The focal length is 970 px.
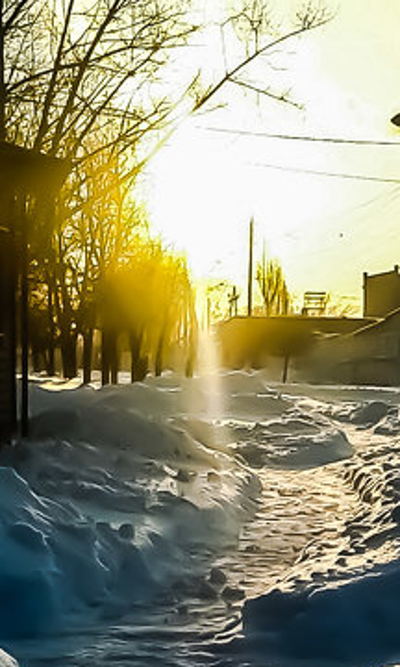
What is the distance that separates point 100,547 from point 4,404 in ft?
12.9

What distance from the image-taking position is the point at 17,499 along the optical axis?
5487 millimetres

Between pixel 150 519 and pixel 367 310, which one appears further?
pixel 367 310

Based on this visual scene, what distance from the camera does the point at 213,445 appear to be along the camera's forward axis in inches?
478

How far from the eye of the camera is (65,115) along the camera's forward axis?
19.6 metres

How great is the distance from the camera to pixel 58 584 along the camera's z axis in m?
4.77

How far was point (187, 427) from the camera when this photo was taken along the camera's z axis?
42.3ft

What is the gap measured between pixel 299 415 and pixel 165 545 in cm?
1195

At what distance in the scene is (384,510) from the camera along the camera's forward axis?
262 inches

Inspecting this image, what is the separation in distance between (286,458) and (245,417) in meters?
5.77

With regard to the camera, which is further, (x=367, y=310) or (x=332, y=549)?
(x=367, y=310)

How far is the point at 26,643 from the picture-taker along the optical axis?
4176 mm

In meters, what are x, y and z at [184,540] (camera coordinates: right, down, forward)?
(-0.11, 1.41, 6.56)

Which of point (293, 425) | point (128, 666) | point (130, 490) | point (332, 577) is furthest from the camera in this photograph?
point (293, 425)

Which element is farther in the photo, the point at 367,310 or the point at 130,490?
the point at 367,310

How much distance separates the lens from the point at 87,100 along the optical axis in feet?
66.4

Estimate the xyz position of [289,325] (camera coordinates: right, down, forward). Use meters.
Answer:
(5.41, -0.44, 58.41)

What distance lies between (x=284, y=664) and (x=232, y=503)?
4.13m

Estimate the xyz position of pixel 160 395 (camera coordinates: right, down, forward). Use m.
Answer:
(-0.61, 0.97, 15.03)

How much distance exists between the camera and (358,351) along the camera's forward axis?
48.4 meters

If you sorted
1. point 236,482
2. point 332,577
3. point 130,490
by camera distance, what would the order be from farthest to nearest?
point 236,482
point 130,490
point 332,577

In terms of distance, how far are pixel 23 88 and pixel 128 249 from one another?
16.3 m

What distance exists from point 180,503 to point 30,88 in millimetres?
14241
